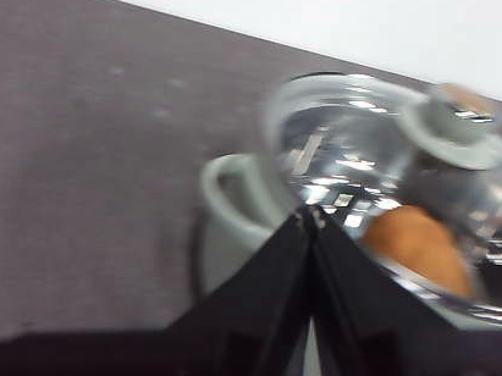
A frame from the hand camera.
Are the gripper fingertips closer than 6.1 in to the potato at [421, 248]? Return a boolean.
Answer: false
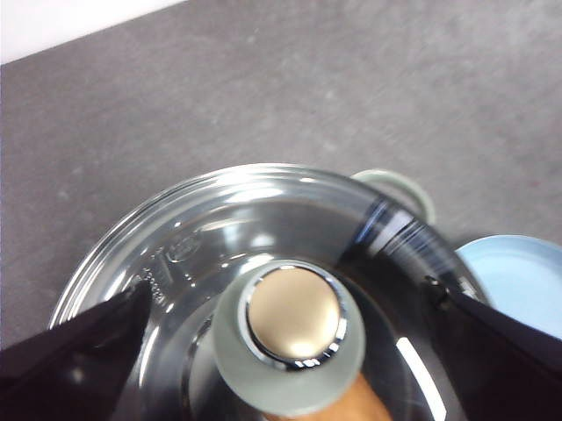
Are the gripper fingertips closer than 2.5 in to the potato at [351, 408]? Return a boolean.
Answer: false
